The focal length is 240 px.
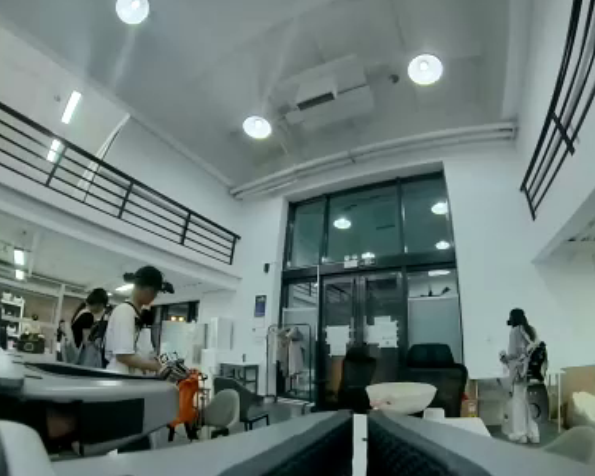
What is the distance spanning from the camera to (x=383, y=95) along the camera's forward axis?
13.313 ft

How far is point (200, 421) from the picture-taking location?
51.38 inches

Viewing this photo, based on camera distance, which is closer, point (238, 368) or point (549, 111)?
point (549, 111)

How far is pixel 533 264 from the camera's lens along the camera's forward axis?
7.601 feet

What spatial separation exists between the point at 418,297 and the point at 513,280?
149.1 centimetres

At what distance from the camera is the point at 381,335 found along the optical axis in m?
3.414

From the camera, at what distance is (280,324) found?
180.23 inches

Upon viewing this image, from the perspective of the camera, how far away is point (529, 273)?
91.04 inches

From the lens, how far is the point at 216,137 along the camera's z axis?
531.8cm

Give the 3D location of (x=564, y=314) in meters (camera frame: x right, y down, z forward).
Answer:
(3.469, 0.835, 1.796)

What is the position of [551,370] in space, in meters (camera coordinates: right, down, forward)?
(3.167, 1.556, 1.607)

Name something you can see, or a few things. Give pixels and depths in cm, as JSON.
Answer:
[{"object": "pan", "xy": [402, 399], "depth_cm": 62.1}]

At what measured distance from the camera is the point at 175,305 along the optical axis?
21.955ft

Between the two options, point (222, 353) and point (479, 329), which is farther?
point (222, 353)

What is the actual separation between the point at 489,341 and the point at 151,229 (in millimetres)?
5649

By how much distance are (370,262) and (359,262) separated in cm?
20.8

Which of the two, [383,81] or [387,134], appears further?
[387,134]

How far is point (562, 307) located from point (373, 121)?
4661 mm
